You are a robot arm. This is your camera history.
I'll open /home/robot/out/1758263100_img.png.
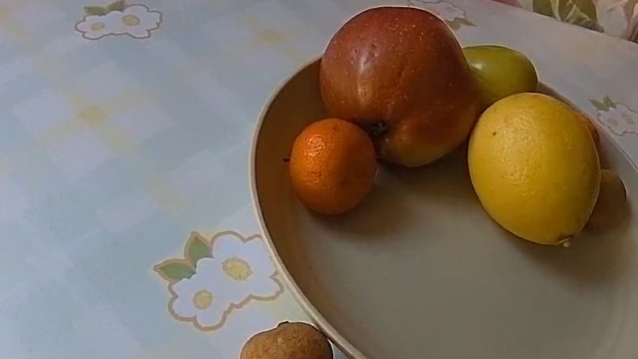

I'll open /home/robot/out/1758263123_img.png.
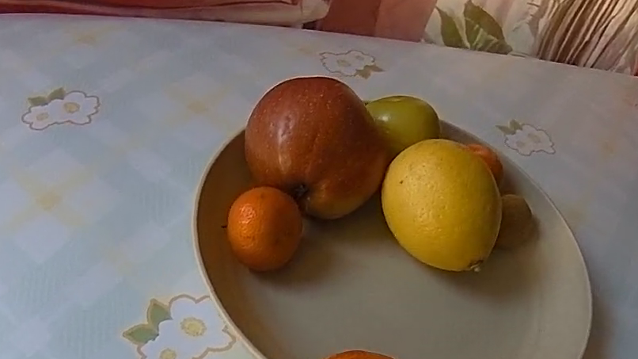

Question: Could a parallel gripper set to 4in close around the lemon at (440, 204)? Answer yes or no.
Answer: yes

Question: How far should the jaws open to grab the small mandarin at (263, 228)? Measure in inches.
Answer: about 1.3in

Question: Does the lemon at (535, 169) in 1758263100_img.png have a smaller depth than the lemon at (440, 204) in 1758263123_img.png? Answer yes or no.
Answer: yes

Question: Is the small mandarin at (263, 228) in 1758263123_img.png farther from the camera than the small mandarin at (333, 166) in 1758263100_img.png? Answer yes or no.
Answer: yes

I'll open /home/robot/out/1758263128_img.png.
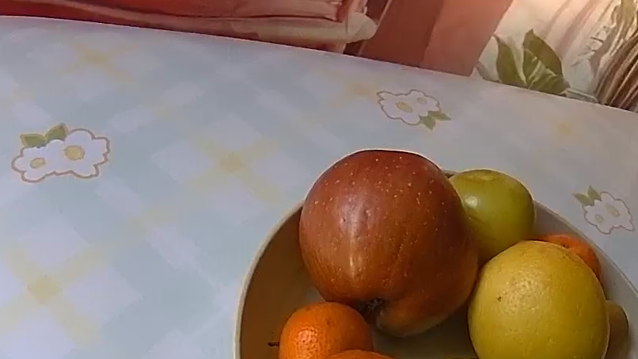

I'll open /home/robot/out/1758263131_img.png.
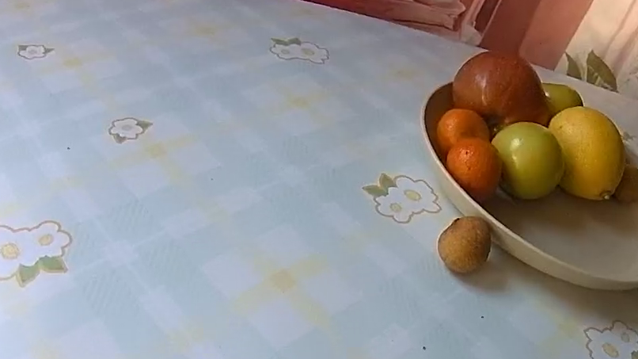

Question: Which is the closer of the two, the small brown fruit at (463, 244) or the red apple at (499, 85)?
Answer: the small brown fruit

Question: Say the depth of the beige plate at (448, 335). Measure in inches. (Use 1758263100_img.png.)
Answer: about 8.6in

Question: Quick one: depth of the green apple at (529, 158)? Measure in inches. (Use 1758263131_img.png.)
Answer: about 13.0in

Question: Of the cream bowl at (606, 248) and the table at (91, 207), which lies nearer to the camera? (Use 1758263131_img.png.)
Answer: the table

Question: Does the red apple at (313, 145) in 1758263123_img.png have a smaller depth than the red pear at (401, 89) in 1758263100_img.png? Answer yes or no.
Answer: no

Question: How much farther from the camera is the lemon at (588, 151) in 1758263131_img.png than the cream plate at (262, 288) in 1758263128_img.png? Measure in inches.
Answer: 5.7in

